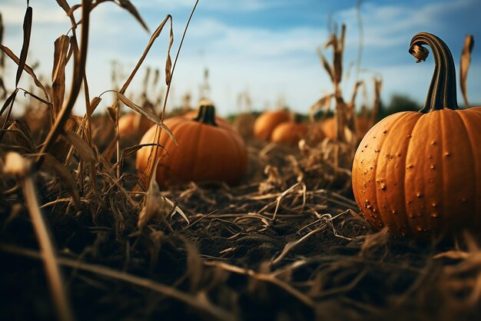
what depth is the green pumpkin stem seen at 440,74 at
A) 53.2 centimetres
B) 107.7 centimetres
B
How big is the depth gap between the surface at 194,147 and the surface at 479,219?
A) 38.8 centimetres
B) 65.3 centimetres
B
How far is the pumpkin seen at 196,150 from where the picture was taken?
A) 532.6 centimetres
B) 163.8 centimetres
C) 295.4 centimetres
D) 90.9 centimetres
B
Is it more than 40 centimetres from the camera to the dried corn leaf seen at 59,72?
A) Yes
B) No
A
The green pumpkin stem seen at 440,74 and the pumpkin seen at 196,150: distance?
A) 73.8 centimetres
B) 47.6 centimetres
A
Measure how far the surface at 324,183 and the dried corn leaf seen at 59,72 are from each other.
A) 80.6 centimetres
B) 43.7 centimetres
A
what is distance between the surface at 75,228 and the surface at 194,147
A) 69.4 centimetres
B) 321.4 centimetres
C) 149.3 centimetres
D) 691.8 centimetres
A
Depth estimate for the surface at 75,228, please.
A) 145.6 centimetres
B) 96.9 centimetres
C) 218.7 centimetres
B
